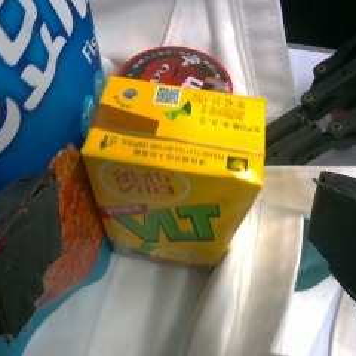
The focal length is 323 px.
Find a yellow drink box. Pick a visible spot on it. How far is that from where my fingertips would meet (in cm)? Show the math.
Where the fingertips would meet: pixel (183, 199), depth ≈ 11.4 cm
Yellow drink box: pixel (177, 174), depth ≈ 11.2 cm
Ahead = object depth - fingertip depth = 11.2 - 11.4 = -0.2 cm
Right of the fingertips ≈ -0.2 cm
Down from the fingertips ≈ -0.9 cm
Straight-line distance = √(ahead² + right² + down²) = √((-0.2)² + (-0.2)² + (-0.9)²) = 0.9 cm
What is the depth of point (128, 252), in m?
0.191
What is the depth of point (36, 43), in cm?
9.6
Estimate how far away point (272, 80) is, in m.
0.213
